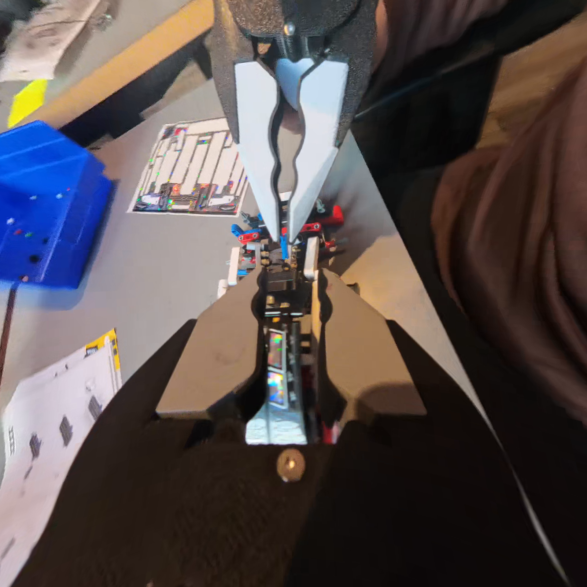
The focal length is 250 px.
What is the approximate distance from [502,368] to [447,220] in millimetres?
168

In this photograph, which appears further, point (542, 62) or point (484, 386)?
point (542, 62)

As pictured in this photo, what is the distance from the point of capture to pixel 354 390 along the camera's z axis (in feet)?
0.225

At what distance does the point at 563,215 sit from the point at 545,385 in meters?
0.140

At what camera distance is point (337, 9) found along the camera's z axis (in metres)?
0.124

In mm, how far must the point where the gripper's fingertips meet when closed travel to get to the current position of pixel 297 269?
56

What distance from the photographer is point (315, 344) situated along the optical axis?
7.07 inches

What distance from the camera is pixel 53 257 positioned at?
32.2cm

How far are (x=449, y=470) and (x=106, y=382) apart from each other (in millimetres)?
363

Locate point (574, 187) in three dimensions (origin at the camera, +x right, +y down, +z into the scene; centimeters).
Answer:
(18.1, -6.9, 15.9)

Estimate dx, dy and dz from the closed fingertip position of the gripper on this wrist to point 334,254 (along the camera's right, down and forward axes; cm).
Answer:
(4.2, -2.4, 9.5)

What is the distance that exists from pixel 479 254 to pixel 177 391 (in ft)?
0.874

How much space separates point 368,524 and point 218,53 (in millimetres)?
209

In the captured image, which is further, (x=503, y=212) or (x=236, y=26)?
(x=503, y=212)

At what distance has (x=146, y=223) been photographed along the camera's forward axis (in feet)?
1.159

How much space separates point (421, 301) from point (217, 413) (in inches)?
7.70

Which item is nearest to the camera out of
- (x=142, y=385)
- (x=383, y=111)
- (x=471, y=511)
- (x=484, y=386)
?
(x=471, y=511)

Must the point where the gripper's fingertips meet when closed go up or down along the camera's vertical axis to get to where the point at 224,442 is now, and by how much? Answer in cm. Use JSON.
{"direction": "down", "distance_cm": 4.9}

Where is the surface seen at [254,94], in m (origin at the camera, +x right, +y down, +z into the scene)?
(-0.022, -0.115, 0.143)

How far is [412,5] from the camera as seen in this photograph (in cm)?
20.0

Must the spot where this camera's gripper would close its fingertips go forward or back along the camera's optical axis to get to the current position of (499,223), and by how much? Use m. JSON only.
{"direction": "forward", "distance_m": 0.060}

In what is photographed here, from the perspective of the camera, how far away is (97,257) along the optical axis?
36.9 cm

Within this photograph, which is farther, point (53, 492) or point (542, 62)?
point (542, 62)

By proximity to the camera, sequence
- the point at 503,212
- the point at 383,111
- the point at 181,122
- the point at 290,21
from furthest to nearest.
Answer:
the point at 181,122 → the point at 383,111 → the point at 503,212 → the point at 290,21

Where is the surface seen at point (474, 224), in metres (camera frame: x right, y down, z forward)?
(0.170, -0.065, 0.231)

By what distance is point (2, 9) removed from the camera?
0.535m

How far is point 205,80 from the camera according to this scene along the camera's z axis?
428 millimetres
